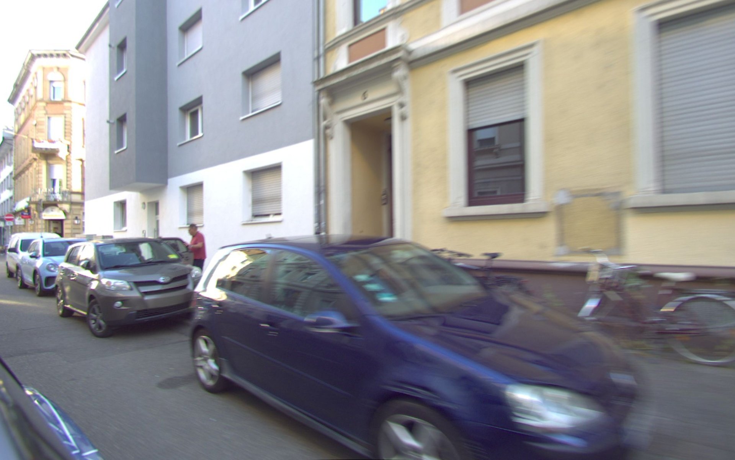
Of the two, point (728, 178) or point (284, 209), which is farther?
point (284, 209)

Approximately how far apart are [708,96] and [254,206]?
9.12m

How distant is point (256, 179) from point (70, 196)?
98.6ft

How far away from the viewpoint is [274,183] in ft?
31.9

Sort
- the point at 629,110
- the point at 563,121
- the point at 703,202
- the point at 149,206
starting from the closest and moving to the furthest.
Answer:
the point at 703,202 < the point at 629,110 < the point at 563,121 < the point at 149,206

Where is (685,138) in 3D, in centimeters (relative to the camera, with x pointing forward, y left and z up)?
(437, -370, 101)

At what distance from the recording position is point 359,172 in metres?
8.28

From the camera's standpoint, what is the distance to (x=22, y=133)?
39329mm

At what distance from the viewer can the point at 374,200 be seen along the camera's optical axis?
8.66 metres

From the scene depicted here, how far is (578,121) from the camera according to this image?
16.2 ft

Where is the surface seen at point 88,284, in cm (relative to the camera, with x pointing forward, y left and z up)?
(621, 445, -88)

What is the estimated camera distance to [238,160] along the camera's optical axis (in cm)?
1032

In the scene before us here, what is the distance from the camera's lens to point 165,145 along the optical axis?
13.5 meters

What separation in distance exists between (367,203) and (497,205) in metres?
3.41

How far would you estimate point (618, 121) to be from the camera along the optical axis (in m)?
4.65

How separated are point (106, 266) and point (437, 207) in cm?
556

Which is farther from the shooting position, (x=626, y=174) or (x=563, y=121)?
(x=563, y=121)

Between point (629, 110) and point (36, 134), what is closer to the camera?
point (629, 110)

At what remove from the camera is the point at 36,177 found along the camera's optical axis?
32.0 m

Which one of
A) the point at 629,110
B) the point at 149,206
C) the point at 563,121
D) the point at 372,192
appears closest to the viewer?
the point at 629,110

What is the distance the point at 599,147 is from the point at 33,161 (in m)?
41.2

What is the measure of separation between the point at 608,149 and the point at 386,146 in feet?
16.0

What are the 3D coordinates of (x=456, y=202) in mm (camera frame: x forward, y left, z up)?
(6092, -1507, 401)
